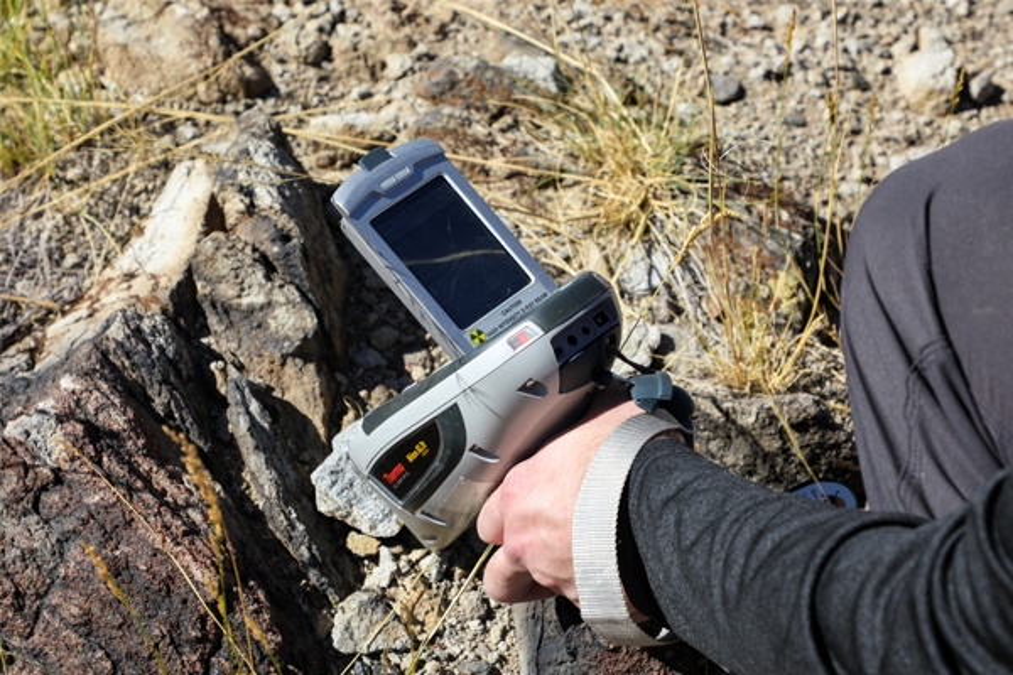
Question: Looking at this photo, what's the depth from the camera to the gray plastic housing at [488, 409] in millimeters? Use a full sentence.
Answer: In this image, the depth of the gray plastic housing at [488, 409] is roughly 542 millimetres.

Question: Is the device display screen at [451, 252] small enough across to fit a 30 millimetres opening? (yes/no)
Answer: no

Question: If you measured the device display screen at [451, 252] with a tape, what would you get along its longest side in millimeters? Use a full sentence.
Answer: The overall length of the device display screen at [451, 252] works out to 96 millimetres.

